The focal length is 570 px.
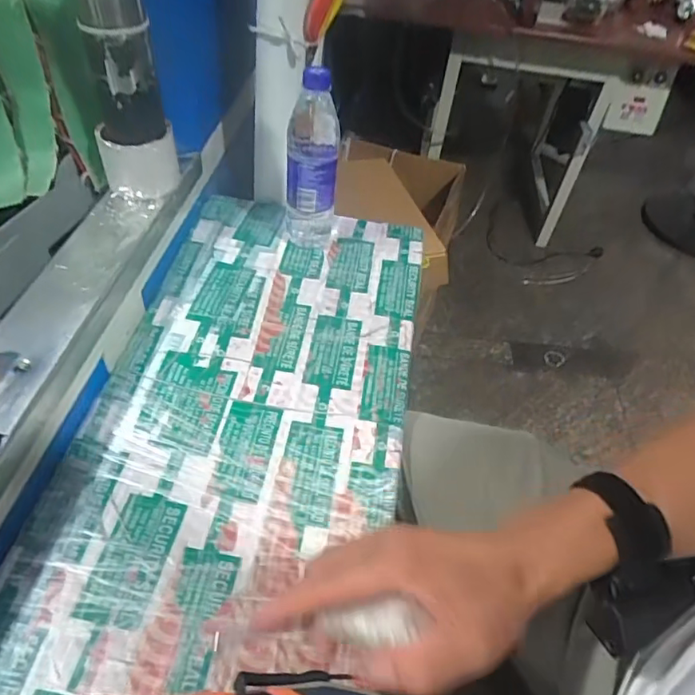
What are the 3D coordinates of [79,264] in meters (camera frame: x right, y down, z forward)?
(-0.288, -0.089, 0.609)

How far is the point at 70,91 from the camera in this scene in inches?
25.46

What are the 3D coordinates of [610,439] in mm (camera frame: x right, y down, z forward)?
(679, 238, 1462)

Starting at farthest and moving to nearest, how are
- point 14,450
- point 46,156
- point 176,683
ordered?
point 46,156, point 14,450, point 176,683

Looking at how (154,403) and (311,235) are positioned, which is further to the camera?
(311,235)

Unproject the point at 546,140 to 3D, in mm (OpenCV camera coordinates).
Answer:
(771, -802, 2200)

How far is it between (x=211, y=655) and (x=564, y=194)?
1.815 metres

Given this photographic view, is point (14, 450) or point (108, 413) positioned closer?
point (14, 450)

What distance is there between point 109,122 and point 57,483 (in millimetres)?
400

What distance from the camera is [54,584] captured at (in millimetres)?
458

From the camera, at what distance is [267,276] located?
0.736 metres

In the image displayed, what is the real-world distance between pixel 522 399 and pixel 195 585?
122.7cm

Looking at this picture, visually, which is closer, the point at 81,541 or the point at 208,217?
the point at 81,541

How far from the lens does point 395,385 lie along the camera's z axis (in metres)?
0.628

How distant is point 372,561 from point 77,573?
281 millimetres

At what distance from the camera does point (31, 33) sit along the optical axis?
60.4 centimetres

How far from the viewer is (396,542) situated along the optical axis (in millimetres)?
336

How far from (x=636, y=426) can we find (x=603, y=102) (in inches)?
35.62

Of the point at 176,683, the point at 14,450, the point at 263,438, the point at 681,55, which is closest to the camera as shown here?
the point at 176,683

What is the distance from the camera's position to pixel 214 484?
1.741 feet

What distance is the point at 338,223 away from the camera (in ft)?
2.729

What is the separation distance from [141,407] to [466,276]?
139.8cm

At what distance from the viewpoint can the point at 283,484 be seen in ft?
1.756
